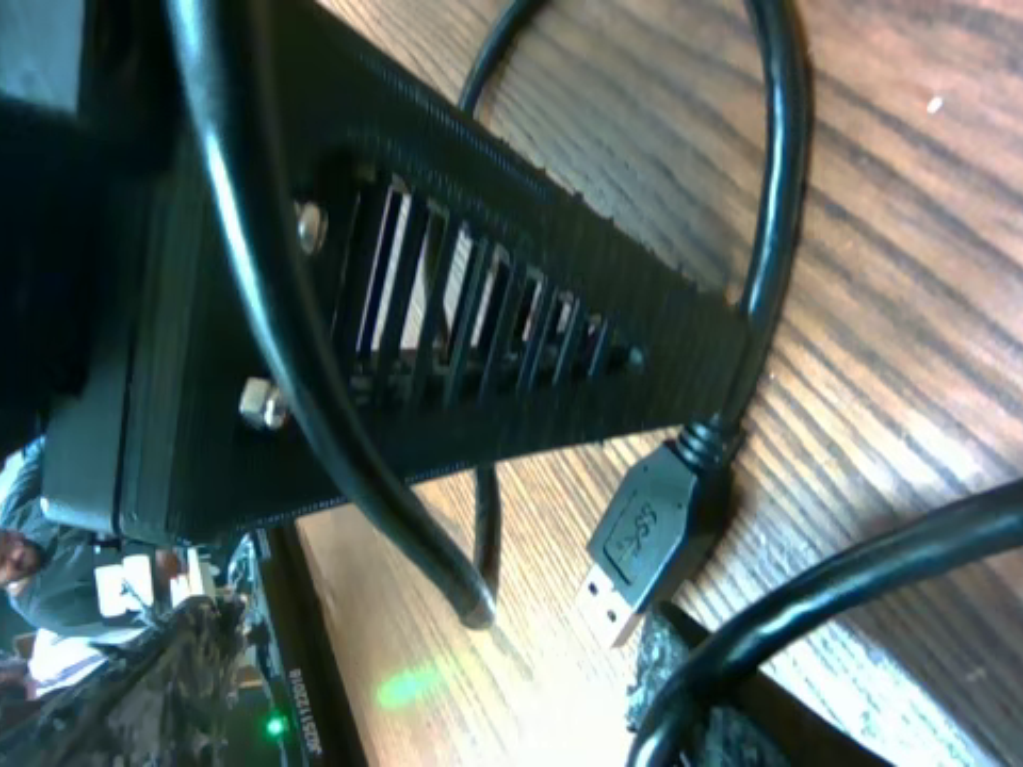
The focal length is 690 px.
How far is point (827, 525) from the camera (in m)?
0.095
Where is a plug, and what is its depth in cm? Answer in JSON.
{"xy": [666, 520], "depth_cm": 10.9}
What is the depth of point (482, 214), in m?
0.082
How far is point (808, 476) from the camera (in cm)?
9.7
